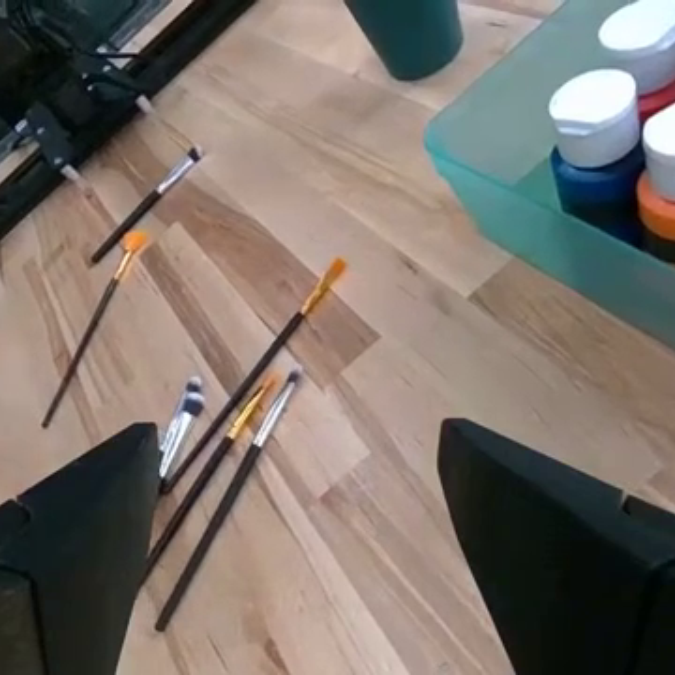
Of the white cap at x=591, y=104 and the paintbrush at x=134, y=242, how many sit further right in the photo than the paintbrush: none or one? one
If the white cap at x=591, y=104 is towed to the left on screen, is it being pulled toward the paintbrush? yes
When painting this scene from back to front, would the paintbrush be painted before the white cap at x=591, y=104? yes
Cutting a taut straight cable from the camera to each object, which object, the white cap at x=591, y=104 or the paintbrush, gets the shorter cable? the white cap
